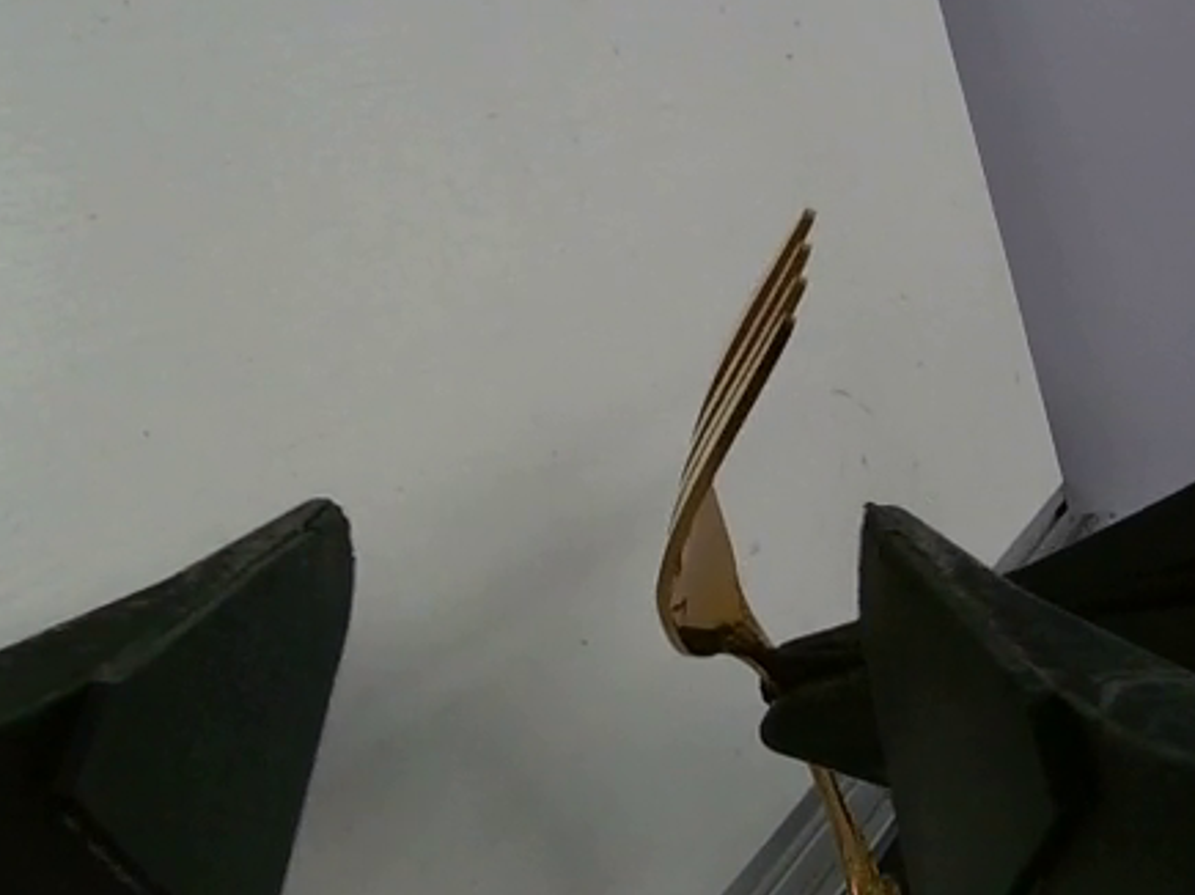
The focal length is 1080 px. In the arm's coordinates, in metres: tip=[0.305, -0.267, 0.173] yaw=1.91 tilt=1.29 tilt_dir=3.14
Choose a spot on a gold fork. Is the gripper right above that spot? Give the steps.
Gold fork: at (704, 613)
Where the gripper would land: (98, 584)
Offset right in the image ≈ 0.014 m
Offset up in the image ≈ -0.011 m
Image right, in the arm's axes = (cos(yaw), sin(yaw)) = (cos(1.91), sin(1.91)) = (-0.333, 0.943)
Image up, in the arm's axes = (-sin(yaw), cos(yaw)) = (-0.943, -0.333)
Move = offset right × image right + offset up × image up = 0.014 × (-0.333, 0.943) + (-0.011) × (-0.943, -0.333) = (0.006, 0.017) m
New position = tip + move = (0.305, -0.267) + (0.006, 0.017) = (0.311, -0.250) m
Distance to move = √(0.006² + 0.017²) = 0.018 m
Lined up (within 0.02 m)? 0.018 < 0.02, so yes
